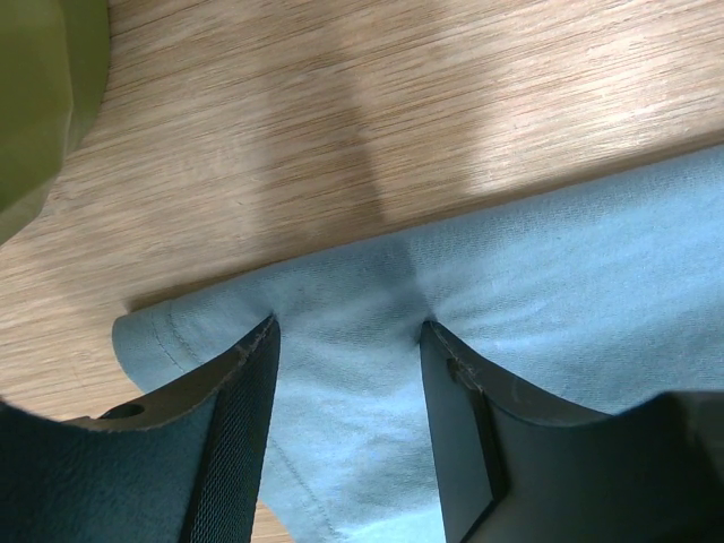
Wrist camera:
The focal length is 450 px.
less depth (the surface at [26, 429] vs the cloth at [543, 260]) ... the surface at [26, 429]
the surface at [447, 132] range from camera ... 116 mm
sensor-to-surface at [544, 301] distance ... 143 mm
farthest of the surface at [94, 390] and the surface at [410, 264] ... the surface at [94, 390]
distance between the cloth at [543, 260] and the surface at [447, 132] ... 49 mm
viewer distance to the surface at [126, 308] ... 153 mm
depth at the surface at [295, 83] ... 111 mm
